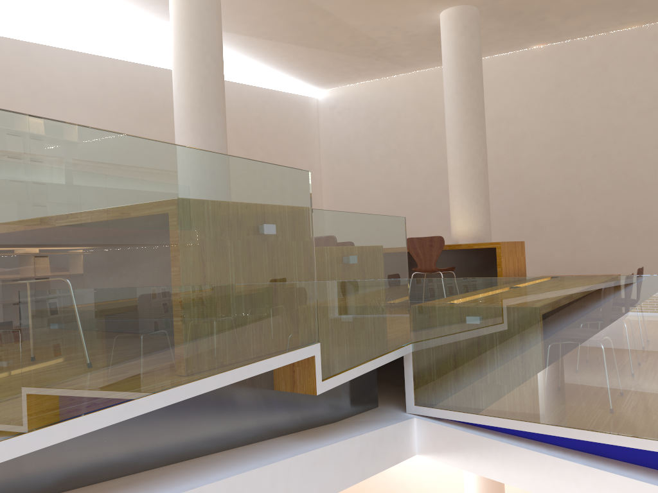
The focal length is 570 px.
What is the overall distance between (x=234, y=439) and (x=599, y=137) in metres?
6.24

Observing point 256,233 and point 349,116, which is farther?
point 349,116

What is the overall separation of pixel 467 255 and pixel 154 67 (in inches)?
162

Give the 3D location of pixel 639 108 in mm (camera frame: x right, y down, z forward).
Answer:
(3641, -1626, 6691)

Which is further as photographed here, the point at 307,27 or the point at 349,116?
the point at 349,116

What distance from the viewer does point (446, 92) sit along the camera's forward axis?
622 centimetres

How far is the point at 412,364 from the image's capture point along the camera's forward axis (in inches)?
136

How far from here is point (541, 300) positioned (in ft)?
9.74

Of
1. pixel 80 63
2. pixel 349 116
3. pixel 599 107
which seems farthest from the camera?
pixel 349 116

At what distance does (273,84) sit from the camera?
8.53 metres

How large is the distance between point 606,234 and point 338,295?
17.6ft

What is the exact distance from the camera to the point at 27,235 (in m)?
1.38

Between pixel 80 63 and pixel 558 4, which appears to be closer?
pixel 80 63

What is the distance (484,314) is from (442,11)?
4279 mm

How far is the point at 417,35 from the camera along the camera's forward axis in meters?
6.92

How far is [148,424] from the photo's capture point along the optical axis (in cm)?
197

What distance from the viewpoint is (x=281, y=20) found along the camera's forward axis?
6.38m

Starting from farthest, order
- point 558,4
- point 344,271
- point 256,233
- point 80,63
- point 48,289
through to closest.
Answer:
point 558,4 > point 80,63 > point 344,271 > point 256,233 > point 48,289

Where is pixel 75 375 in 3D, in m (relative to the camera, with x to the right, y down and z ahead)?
(-0.65, 0.33, 1.47)

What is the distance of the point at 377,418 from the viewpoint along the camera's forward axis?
328cm

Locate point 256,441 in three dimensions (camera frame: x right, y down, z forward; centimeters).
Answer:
(-32, 85, 250)

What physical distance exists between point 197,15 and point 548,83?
4.68m

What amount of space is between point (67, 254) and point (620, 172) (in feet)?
22.4
